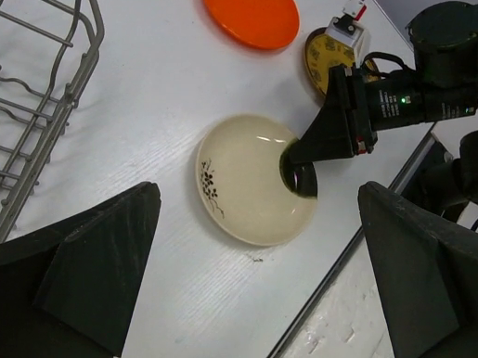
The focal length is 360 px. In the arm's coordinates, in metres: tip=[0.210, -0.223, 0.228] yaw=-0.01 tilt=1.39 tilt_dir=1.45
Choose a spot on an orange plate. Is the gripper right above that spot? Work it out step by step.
Orange plate: at (248, 1)
Spot straight below the gripper: (144, 262)
Error right in the picture ≈ 0.085 m
Error up in the picture ≈ 0.357 m
Picture right, in the arm's axes = (cos(yaw), sin(yaw)) = (cos(-0.01), sin(-0.01)) = (1.000, -0.010)
Picture up, in the arm's axes = (-sin(yaw), cos(yaw)) = (0.010, 1.000)
Move = error right × picture right + error up × picture up = 0.085 × (1.000, -0.010) + 0.357 × (0.010, 1.000) = (0.089, 0.356) m
New position = tip + move = (0.210, -0.223) + (0.089, 0.356) = (0.299, 0.133) m
Distance to move = √(0.089² + 0.356²) = 0.367 m
Lined up (within 0.02 m)? 0.367 ≥ 0.02, so no
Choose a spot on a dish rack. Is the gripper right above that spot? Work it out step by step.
Dish rack: at (30, 111)
Spot straight below the gripper: (144, 262)
Error right in the picture ≈ -0.116 m
Error up in the picture ≈ 0.115 m
Picture right, in the arm's axes = (cos(yaw), sin(yaw)) = (cos(-0.01), sin(-0.01)) = (1.000, -0.010)
Picture up, in the arm's axes = (-sin(yaw), cos(yaw)) = (0.010, 1.000)
Move = error right × picture right + error up × picture up = -0.116 × (1.000, -0.010) + 0.115 × (0.010, 1.000) = (-0.115, 0.116) m
New position = tip + move = (0.210, -0.223) + (-0.115, 0.116) = (0.095, -0.107) m
Distance to move = √((-0.115)² + 0.116²) = 0.163 m
Lined up (within 0.02 m)? 0.163 ≥ 0.02, so no
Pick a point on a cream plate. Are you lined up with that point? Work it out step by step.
Cream plate: at (246, 196)
Spot straight below the gripper: (144, 262)
Error right in the picture ≈ 0.097 m
Error up in the picture ≈ 0.078 m
Picture right, in the arm's axes = (cos(yaw), sin(yaw)) = (cos(-0.01), sin(-0.01)) = (1.000, -0.010)
Picture up, in the arm's axes = (-sin(yaw), cos(yaw)) = (0.010, 1.000)
Move = error right × picture right + error up × picture up = 0.097 × (1.000, -0.010) + 0.078 × (0.010, 1.000) = (0.098, 0.077) m
New position = tip + move = (0.210, -0.223) + (0.098, 0.077) = (0.308, -0.146) m
Distance to move = √(0.098² + 0.077²) = 0.125 m
Lined up (within 0.02 m)? 0.125 ≥ 0.02, so no
